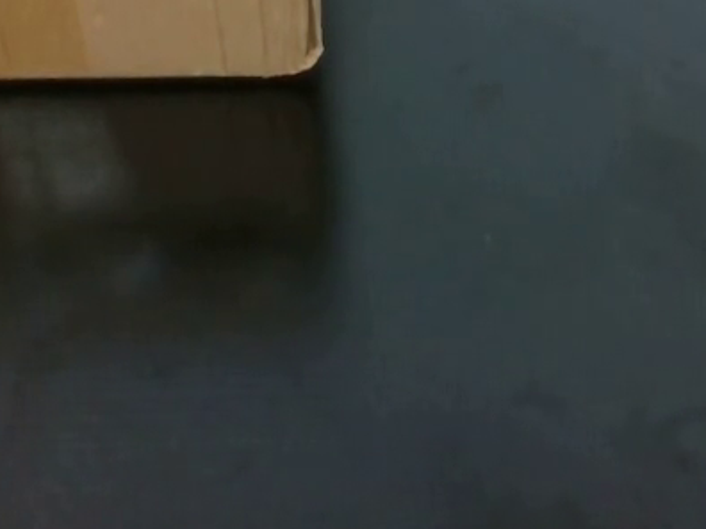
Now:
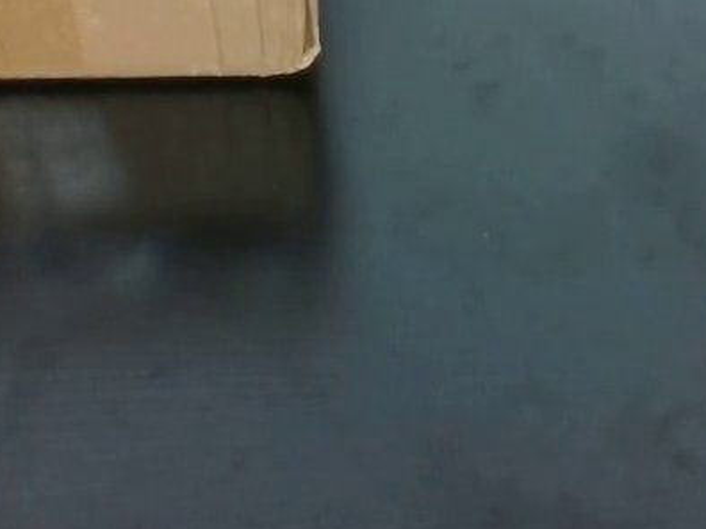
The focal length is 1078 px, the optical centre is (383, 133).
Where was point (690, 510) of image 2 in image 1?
[693, 514]
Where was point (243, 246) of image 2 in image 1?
[246, 248]
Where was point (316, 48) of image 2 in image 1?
[319, 50]
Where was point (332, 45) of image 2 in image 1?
[335, 46]
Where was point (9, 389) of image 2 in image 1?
[12, 389]
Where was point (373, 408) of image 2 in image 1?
[376, 411]
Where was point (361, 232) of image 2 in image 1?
[363, 234]
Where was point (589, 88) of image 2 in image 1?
[592, 90]
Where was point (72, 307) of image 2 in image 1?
[74, 308]
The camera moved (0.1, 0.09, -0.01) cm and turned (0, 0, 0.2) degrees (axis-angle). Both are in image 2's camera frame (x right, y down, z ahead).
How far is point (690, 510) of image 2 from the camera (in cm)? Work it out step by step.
In image 1: (693, 514)
Lens distortion: small
Corrected for the turn = (693, 514) rotated by (0, 0, -0.2) degrees = (694, 513)
Shift in x = 694 - 690 = 4 px, too small to triangulate
Estimated depth ≈ 31.0 cm
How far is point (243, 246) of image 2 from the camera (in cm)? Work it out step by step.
In image 1: (246, 248)
Lens distortion: small
Corrected for the turn = (246, 248) rotated by (0, 0, -0.2) degrees = (246, 248)
Shift in x = 246 - 243 = 3 px, too small to triangulate
Estimated depth ≈ 38.6 cm
